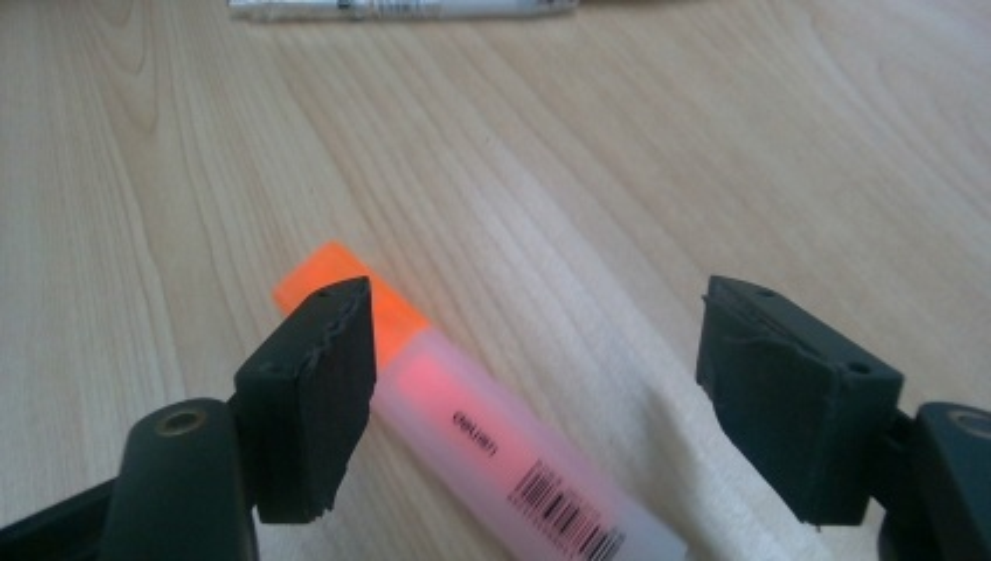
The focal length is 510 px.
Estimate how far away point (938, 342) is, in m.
0.127
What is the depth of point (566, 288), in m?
0.144
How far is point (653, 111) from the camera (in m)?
0.172
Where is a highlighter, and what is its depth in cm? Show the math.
Location: (491, 431)
Edge pixels: (438, 473), (508, 391)
Apparent size = √((508 − 438)² + (473 − 391)²) = 108 px
True size ≈ 2.4 cm
Depth = focal length × true size / apparent size = 510 × 2.4 / 108 = 11.3 cm
